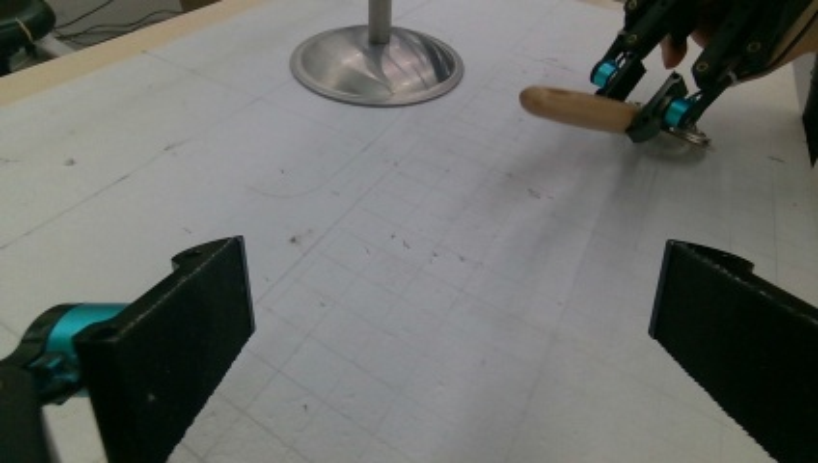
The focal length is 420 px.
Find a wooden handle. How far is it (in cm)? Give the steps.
Location: (597, 112)
Edge pixels: (575, 123), (581, 93)
Apparent span = sqrt((581 - 575)^2 + (123 - 93)^2) = 31 px
Real span: about 1.6 cm
Depth = focal length * real span / apparent span = 420 * 1.6 / 31 = 21.7 cm
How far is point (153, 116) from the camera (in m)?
0.289
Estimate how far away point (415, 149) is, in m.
0.284
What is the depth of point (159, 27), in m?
0.384
